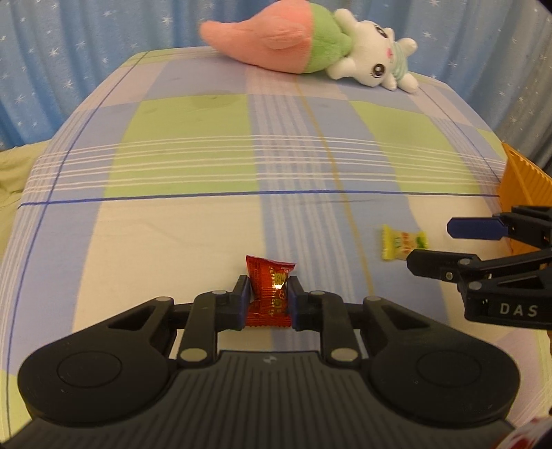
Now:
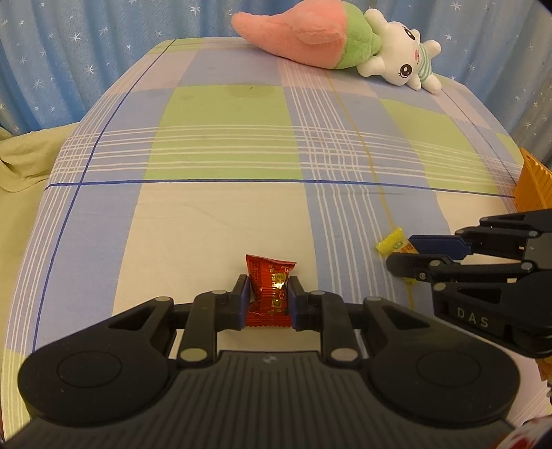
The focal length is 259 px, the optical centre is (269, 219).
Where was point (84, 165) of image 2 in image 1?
[51, 184]
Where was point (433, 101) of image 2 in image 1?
[410, 100]
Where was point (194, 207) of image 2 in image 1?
[147, 224]
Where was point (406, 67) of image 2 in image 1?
[379, 67]
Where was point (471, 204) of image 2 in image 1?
[449, 206]
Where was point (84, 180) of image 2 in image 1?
[50, 199]
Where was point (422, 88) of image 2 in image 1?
[397, 88]
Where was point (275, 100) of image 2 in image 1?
[238, 109]
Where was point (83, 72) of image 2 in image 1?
[62, 86]
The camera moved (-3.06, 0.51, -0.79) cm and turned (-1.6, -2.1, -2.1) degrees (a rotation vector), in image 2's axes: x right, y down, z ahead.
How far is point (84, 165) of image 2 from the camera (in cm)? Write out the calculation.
In image 1: (51, 184)
Lens distortion: too large to triangulate
Estimated depth ≈ 22.6 cm
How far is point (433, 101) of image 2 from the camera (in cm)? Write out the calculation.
In image 1: (410, 100)
Lens distortion: too large to triangulate
Estimated depth ≈ 37.1 cm
